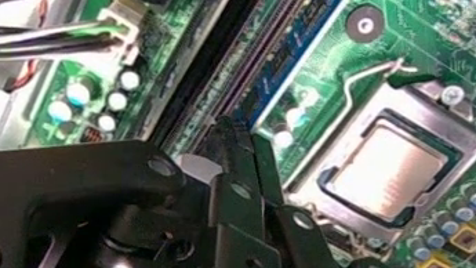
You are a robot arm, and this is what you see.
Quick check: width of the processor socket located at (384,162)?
0.056 m.

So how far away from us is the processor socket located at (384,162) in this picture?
0.191 m.

